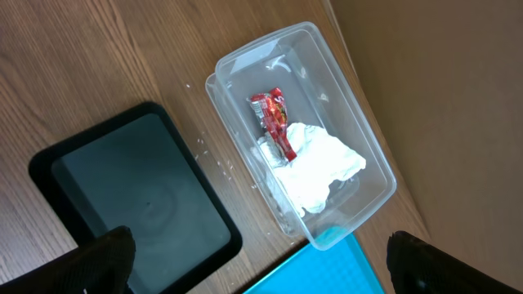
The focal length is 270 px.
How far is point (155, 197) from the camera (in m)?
0.414
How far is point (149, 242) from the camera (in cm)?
40.5
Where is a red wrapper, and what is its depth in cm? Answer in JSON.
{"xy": [267, 102], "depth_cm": 46.4}
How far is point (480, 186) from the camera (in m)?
0.446
